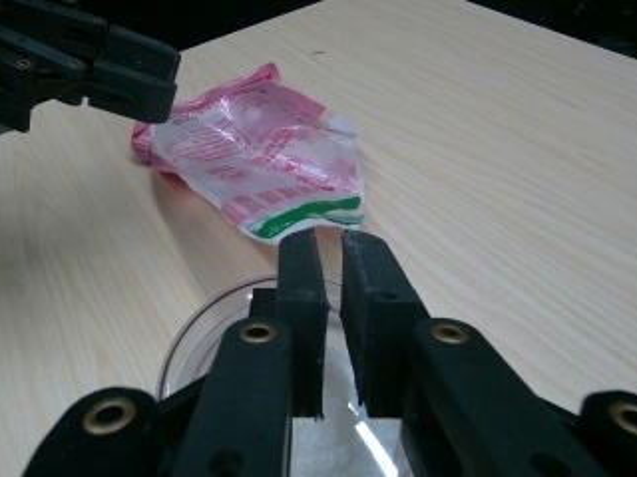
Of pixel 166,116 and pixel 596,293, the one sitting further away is pixel 596,293.
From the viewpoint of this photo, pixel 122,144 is 368 millimetres away.
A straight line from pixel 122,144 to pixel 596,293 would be 368 millimetres long.
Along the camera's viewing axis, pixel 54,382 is 226 millimetres out.
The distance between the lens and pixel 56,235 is 298 millimetres.
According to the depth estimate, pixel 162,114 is 216 millimetres from the camera.
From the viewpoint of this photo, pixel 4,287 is 269 millimetres away.
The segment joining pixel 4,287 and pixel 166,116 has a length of 166 millimetres.
